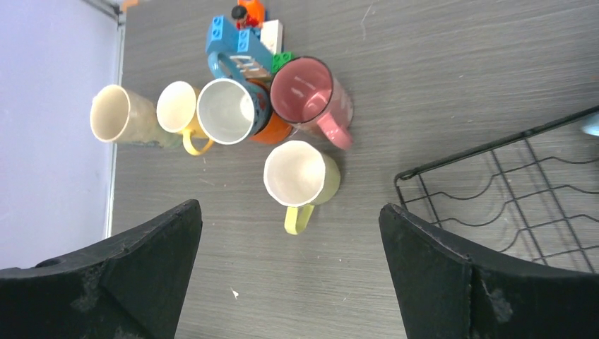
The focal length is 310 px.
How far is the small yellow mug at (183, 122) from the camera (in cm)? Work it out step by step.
Real size ≈ 11.6 cm
Opposite edges: (173, 83), (191, 154)
Apparent size = √((191 - 173)² + (154 - 83)²) = 73 px
Distance from the camera = focal length · real size / apparent size = 310 · 11.6 / 73 = 49.3 cm
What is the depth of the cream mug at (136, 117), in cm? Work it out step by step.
Real size ≈ 7.8 cm
Opposite edges: (134, 143), (138, 94)
Apparent size = √((138 - 134)² + (143 - 94)²) = 49 px
Distance from the camera = focal length · real size / apparent size = 310 · 7.8 / 49 = 49.3 cm
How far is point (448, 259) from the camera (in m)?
0.083
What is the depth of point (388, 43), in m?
0.459
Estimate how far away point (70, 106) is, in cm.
66.0
